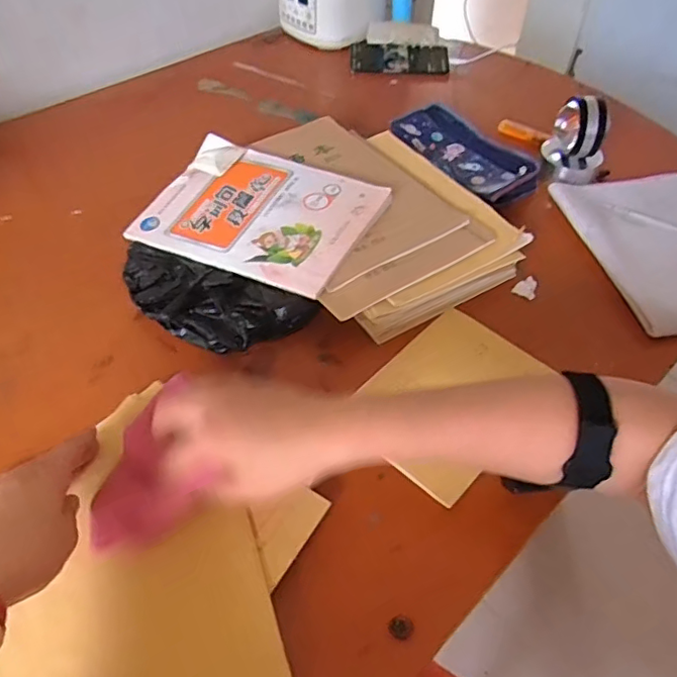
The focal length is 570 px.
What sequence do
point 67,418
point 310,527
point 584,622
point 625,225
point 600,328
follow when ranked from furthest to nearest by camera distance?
point 584,622 > point 625,225 > point 600,328 > point 67,418 > point 310,527

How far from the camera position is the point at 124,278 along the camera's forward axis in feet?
1.886

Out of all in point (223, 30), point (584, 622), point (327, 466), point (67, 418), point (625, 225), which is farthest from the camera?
point (584, 622)

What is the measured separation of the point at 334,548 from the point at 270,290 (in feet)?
0.796

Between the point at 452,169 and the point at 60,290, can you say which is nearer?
the point at 60,290

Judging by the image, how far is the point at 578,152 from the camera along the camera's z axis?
669 millimetres

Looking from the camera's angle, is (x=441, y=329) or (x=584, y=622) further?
(x=584, y=622)

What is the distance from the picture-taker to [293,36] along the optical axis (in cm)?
92.5

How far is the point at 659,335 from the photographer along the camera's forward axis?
1.783 feet

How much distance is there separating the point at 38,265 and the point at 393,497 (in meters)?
0.431

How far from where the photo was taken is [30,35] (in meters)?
0.746

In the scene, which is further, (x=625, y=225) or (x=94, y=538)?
(x=625, y=225)

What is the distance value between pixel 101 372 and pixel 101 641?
23.1 cm

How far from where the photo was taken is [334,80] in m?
0.858

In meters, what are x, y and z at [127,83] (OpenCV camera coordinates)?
(-0.315, -0.382, 0.857)

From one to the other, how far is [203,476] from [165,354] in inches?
7.40

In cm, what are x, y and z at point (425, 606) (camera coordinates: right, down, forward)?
(6.1, 18.8, 40.1)

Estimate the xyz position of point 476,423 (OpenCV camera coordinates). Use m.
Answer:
(0.086, 0.053, 0.356)

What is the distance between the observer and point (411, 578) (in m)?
0.407

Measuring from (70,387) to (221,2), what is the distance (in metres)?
0.694

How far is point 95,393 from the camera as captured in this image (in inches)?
19.84

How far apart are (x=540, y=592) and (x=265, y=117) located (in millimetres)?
929

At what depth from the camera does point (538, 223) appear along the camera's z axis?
636mm
